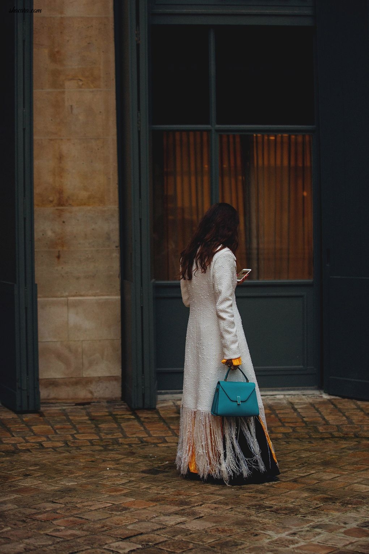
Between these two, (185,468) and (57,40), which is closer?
(185,468)

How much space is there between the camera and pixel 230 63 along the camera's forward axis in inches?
559

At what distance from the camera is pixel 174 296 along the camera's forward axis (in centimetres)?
1405

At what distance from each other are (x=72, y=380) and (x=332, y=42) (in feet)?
14.1

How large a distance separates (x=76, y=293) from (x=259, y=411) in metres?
4.92

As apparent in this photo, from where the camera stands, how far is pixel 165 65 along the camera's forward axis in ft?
46.4

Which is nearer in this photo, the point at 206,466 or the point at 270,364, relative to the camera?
the point at 206,466

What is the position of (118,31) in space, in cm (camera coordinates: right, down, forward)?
(-67, -247, 1361)

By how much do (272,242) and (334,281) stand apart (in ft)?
3.59

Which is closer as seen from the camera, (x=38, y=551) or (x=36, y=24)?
(x=38, y=551)

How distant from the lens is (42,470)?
32.1 ft

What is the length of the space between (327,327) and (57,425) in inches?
126

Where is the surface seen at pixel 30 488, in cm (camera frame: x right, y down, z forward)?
(-102, 141, 900)

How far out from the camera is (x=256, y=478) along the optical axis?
917cm

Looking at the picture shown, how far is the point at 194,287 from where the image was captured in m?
9.39

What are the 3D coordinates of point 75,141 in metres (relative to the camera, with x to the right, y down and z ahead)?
(-1.10, -1.36, 13.61)

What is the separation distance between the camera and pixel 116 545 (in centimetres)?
709

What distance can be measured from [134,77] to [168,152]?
1.60m

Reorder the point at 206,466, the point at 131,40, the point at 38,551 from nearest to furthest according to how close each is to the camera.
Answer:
the point at 38,551, the point at 206,466, the point at 131,40

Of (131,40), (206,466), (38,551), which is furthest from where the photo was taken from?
(131,40)

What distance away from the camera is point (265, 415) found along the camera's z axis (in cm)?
1284

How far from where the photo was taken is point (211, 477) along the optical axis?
30.2 ft

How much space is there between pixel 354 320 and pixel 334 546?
6648 millimetres
